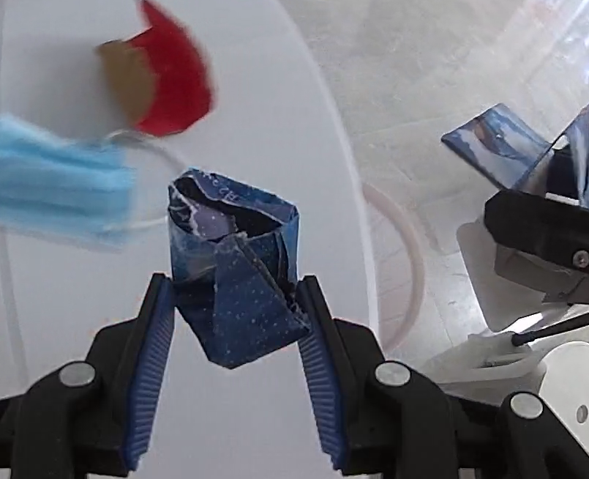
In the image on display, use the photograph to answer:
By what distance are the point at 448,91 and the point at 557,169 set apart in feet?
4.947

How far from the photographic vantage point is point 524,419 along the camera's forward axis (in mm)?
69

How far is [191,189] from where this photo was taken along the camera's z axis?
0.367 feet

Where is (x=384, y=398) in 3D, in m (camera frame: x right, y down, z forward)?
(0.017, 0.029, 0.078)

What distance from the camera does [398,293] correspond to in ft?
3.710

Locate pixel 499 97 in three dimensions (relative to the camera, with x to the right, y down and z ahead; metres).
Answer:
(0.801, -0.510, 1.537)

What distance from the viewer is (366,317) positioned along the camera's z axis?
27.3 cm

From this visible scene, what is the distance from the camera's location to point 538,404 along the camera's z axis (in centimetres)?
7.2

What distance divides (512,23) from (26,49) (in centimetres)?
218.3

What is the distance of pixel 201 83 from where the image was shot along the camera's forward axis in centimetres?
25.0

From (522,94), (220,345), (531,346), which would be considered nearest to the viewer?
(220,345)

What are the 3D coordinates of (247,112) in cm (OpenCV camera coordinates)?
(-3.2, -8.9, 30.4)

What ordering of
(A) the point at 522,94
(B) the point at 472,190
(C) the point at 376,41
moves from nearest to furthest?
(B) the point at 472,190 < (C) the point at 376,41 < (A) the point at 522,94

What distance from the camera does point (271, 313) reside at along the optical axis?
0.103 m

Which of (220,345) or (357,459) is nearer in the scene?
(357,459)

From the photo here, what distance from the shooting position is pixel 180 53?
0.251 meters

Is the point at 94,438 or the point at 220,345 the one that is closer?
the point at 94,438

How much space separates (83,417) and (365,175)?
120.9cm

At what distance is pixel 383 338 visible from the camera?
1.078 metres

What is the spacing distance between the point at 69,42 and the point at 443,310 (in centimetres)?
108.8

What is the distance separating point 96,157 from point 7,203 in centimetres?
6.4

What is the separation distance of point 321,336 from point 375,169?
1197mm
